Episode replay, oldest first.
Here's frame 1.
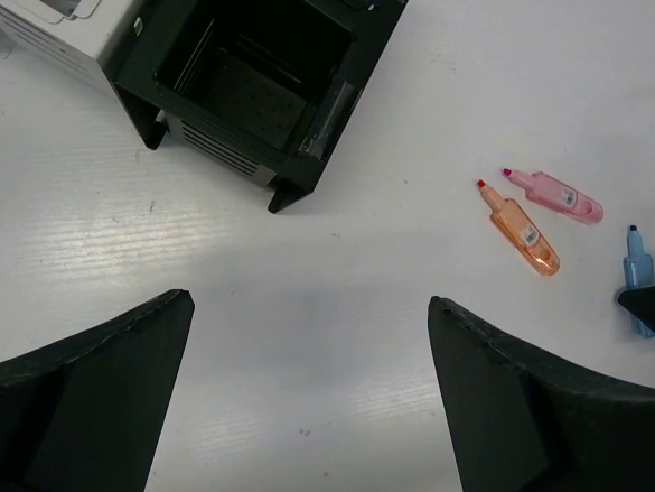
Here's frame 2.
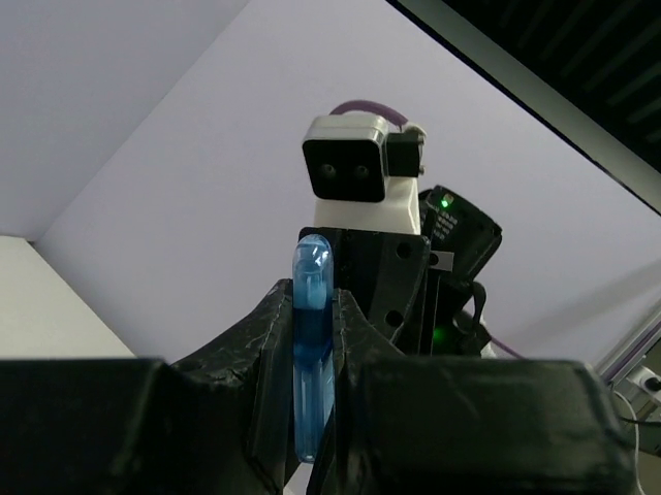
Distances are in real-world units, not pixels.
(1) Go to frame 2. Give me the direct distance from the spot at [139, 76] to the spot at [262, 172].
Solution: 29.2 centimetres
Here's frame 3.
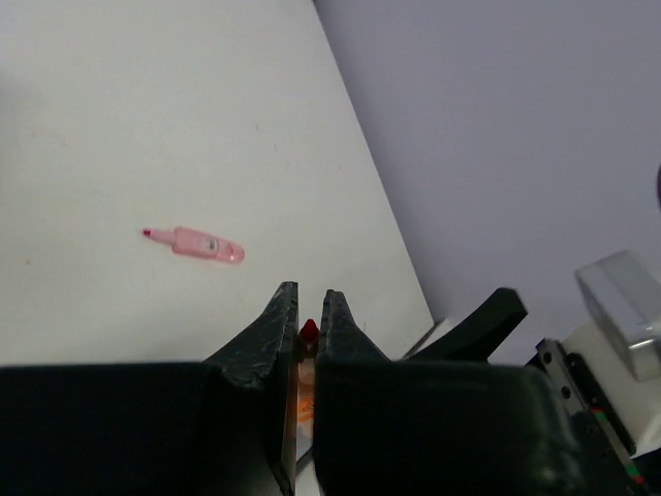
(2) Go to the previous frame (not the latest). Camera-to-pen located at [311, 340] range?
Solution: 12.8 centimetres
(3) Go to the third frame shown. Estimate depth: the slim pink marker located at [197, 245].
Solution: 41.4 centimetres
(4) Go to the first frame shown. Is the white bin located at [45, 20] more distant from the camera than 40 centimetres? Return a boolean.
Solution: false
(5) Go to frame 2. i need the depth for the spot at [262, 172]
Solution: 82.3 centimetres
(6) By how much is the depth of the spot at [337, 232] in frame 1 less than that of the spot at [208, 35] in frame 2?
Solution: 46.5 centimetres
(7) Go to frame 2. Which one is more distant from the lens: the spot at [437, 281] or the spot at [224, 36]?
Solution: the spot at [224, 36]
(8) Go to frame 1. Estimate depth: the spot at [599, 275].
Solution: 43.1 centimetres
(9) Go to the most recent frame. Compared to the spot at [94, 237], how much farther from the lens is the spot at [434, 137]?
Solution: 40.2 centimetres
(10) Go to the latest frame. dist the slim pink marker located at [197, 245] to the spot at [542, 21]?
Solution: 61.7 centimetres
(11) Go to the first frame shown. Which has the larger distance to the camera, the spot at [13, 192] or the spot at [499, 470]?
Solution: the spot at [13, 192]
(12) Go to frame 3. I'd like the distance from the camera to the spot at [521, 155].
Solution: 67.7 centimetres
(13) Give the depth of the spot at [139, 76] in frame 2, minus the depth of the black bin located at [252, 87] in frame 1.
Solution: 44.3 centimetres
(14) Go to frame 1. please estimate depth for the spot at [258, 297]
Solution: 34.2 centimetres
